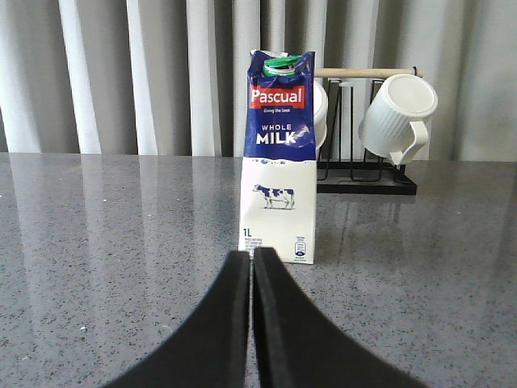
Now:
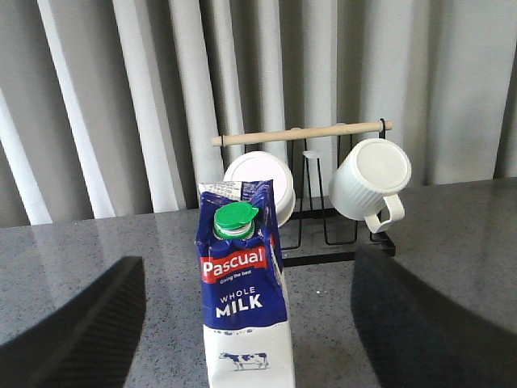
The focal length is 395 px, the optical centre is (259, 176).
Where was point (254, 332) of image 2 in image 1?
[286, 165]
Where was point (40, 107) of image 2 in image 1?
[108, 46]
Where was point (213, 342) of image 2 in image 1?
[250, 173]
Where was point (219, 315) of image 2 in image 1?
[259, 141]
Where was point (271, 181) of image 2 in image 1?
[313, 53]
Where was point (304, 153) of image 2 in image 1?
[339, 84]
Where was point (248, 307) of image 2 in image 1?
[284, 141]
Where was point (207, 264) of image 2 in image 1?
[254, 91]
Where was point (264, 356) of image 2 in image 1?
[292, 193]
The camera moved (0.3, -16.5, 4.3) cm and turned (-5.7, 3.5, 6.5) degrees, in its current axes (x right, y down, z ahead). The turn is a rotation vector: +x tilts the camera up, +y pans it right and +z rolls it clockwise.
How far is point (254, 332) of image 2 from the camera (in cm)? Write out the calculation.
Same point in image 1: (286, 165)
Lens distortion: small
Corrected for the turn = (286, 165) rotated by (5.7, -3.5, -6.5) degrees = (258, 124)
Shift in y = 124 - 332 = -208 px
Pixels from centre = 124 - 176 = -52 px
Depth = (focal length * move down - pixels from centre * move ahead) / shift = (395 * (-16.5) - (-52) * 4.3) / (-208) = (-6517.5 - (-223.6)) / (-208) = -6293.9 / (-208) = 30.3 cm
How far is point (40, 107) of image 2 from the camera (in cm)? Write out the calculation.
Same point in image 1: (108, 46)
Lens distortion: small
Corrected for the turn = (108, 46) rotated by (5.7, -3.5, -6.5) degrees = (56, 17)
Shift in y = 17 - 107 = -90 px
Pixels from centre = 17 - 176 = -159 px
Depth = (focal length * move down - pixels from centre * move ahead) / shift = (395 * (-16.5) - (-159) * 4.3) / (-90) = (-6517.5 - (-683.7)) / (-90) = -5833.8 / (-90) = 64.8 cm
